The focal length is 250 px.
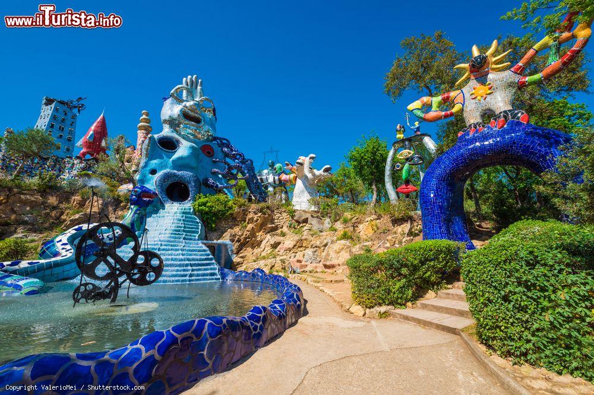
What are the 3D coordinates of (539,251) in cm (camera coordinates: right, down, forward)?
(283, 63, 296)

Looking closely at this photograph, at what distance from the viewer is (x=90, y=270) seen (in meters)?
6.32

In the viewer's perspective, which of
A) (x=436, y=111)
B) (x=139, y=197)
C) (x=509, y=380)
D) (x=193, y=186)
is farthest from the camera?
(x=193, y=186)

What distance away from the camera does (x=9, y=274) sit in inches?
310

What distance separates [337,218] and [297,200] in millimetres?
3835

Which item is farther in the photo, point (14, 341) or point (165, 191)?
point (165, 191)

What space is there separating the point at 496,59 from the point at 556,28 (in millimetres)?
6365

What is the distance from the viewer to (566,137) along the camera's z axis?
6.96m

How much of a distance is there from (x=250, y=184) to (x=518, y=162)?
15437mm

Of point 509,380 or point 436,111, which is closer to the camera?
point 509,380

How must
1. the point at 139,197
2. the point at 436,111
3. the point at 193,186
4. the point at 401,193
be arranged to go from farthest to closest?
the point at 401,193
the point at 193,186
the point at 139,197
the point at 436,111

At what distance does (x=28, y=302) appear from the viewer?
20.2 ft

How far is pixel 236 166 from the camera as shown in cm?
1920

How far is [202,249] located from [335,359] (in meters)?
10.2

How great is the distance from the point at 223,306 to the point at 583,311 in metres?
5.96

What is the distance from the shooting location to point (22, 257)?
11.9 m

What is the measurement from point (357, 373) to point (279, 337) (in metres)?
1.62

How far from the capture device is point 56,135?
45.2m

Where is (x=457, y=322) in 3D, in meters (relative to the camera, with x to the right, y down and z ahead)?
(2.72, 2.13, 4.31)

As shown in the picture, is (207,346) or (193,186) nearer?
(207,346)

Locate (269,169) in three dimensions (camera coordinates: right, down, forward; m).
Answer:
(-3.58, -3.58, 32.88)

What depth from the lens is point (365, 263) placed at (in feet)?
19.6

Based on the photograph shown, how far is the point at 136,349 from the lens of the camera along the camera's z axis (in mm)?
2447
